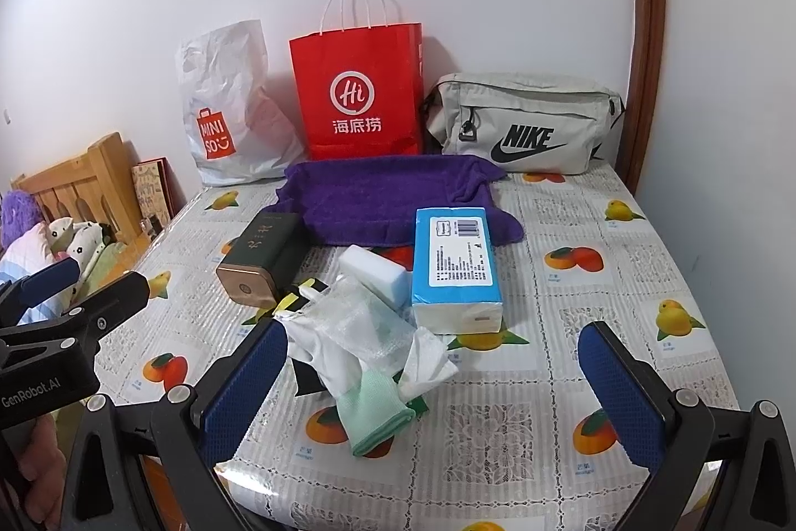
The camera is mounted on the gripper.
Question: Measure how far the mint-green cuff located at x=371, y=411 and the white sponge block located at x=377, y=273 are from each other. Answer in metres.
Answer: 0.151 m

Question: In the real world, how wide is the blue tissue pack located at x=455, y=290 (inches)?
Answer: 3.4 in

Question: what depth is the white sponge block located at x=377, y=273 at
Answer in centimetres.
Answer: 36.7 cm

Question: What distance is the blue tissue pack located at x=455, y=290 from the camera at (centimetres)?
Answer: 33.2 cm

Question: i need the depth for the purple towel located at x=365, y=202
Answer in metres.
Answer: 0.565 m

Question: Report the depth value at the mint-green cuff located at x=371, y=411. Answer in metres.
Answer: 0.263 m

